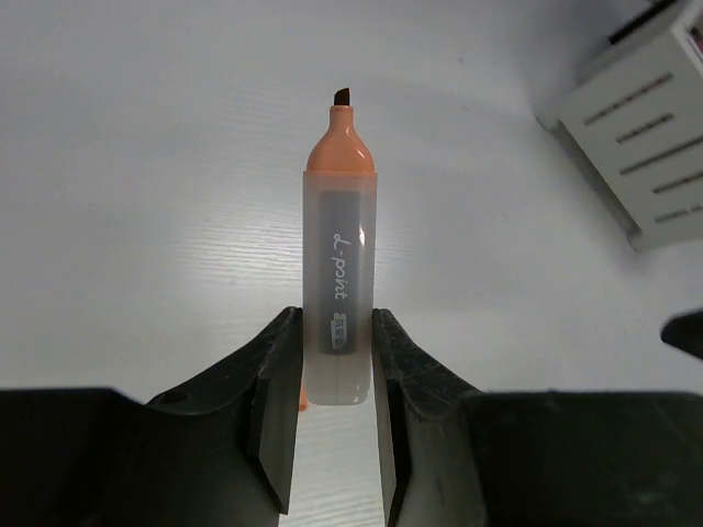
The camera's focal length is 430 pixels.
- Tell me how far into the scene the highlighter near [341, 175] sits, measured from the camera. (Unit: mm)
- About 126 mm from the camera.
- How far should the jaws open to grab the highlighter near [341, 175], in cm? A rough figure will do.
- Close to 2 cm.
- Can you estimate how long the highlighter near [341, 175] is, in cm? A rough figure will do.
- Around 10 cm, longest side.
